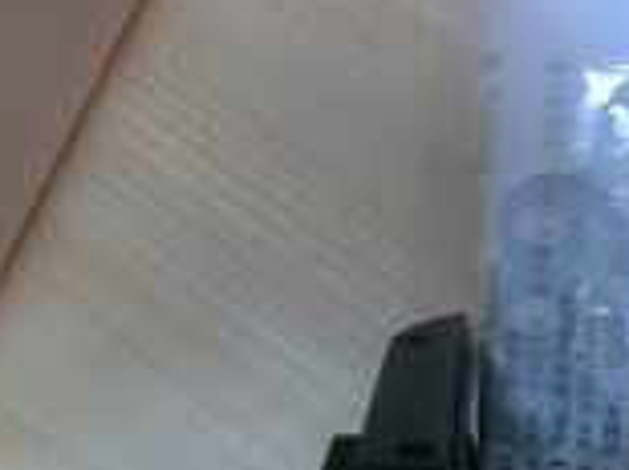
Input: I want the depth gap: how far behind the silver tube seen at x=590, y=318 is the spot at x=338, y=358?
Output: About 3.7 centimeters
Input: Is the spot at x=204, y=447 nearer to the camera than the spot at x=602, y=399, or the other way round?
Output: The spot at x=602, y=399
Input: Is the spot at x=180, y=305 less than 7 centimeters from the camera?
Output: No
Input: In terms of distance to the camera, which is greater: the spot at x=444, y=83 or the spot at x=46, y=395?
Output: The spot at x=46, y=395
